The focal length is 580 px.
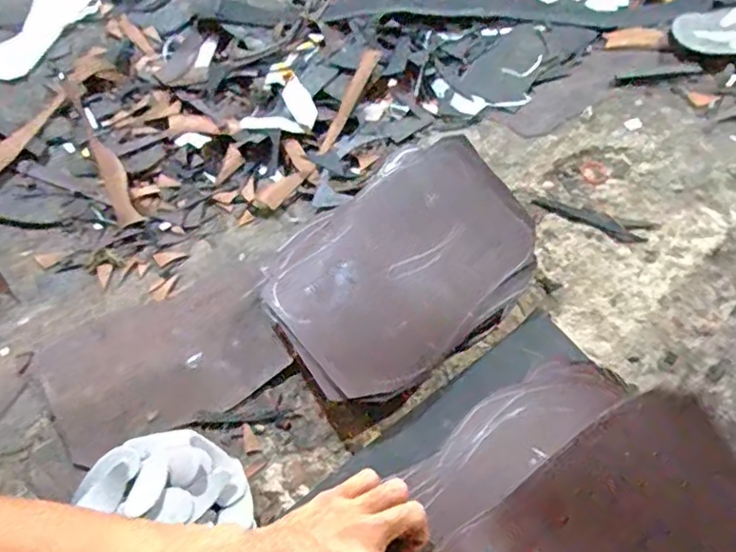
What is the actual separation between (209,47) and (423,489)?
2.187ft

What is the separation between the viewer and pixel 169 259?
2.276 feet

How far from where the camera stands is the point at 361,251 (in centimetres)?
57.7

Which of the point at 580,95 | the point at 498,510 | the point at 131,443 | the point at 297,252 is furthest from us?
the point at 580,95

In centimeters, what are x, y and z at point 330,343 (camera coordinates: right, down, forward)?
(-3.5, 6.4, 54.8)

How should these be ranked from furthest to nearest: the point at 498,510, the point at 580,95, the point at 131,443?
the point at 580,95, the point at 131,443, the point at 498,510

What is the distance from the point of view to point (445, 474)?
1.551 feet

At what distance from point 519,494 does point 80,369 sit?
17.73 inches

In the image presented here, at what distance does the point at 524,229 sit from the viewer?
0.587 metres

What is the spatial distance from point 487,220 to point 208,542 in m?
0.385

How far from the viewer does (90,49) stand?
0.828 meters

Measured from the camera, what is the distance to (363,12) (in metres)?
0.796

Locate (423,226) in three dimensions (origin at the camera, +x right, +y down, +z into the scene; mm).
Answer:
(56, -51, 589)

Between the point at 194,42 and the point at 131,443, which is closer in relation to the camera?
the point at 131,443

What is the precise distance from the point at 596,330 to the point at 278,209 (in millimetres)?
386

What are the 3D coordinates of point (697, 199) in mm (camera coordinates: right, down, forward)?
(373, -87, 655)

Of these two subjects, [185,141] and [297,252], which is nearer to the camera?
[297,252]

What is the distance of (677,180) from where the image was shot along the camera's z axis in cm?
66.3

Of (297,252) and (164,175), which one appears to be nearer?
(297,252)

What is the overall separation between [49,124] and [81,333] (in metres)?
0.333

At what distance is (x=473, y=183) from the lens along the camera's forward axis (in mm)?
606

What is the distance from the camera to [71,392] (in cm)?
58.7

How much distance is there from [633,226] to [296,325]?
0.392 metres
